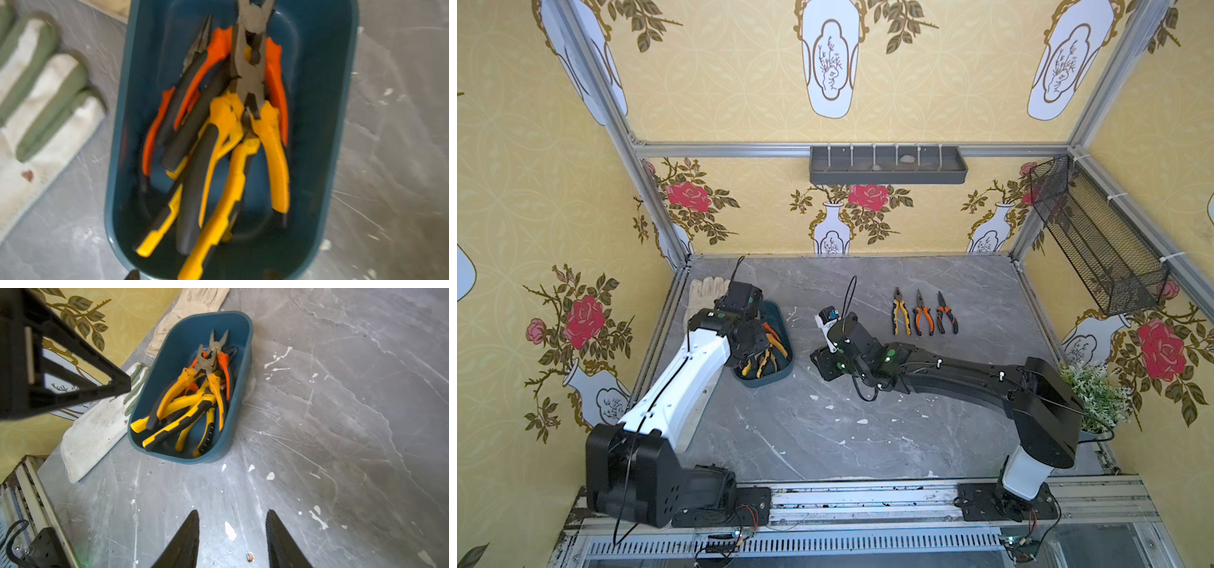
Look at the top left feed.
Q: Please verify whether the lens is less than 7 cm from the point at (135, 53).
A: No
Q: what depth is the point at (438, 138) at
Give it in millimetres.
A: 292 mm
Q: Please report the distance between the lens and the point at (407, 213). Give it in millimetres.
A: 285 mm
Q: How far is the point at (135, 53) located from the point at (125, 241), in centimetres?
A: 12.7 cm
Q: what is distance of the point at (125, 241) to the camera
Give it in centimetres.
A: 16.4 cm
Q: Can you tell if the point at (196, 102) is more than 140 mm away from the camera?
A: Yes
